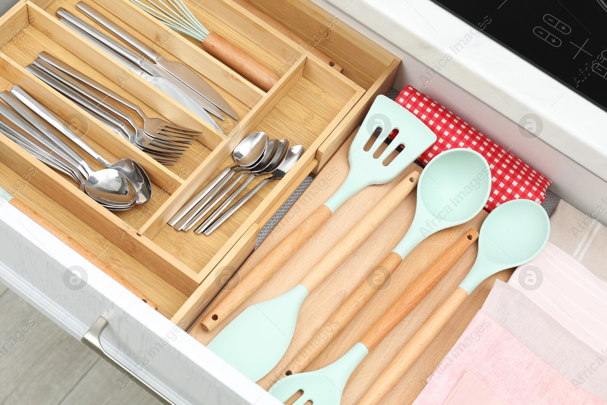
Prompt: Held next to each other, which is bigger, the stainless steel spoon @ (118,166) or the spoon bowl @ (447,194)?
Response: stainless steel spoon

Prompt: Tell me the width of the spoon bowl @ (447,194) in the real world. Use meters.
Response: 0.069

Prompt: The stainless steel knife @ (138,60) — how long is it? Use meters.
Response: 0.207

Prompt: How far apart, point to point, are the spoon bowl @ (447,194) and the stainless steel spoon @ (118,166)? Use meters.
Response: 0.334

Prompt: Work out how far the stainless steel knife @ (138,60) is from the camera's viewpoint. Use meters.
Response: 0.857

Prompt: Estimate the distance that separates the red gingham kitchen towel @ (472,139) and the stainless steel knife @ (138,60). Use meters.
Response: 0.359

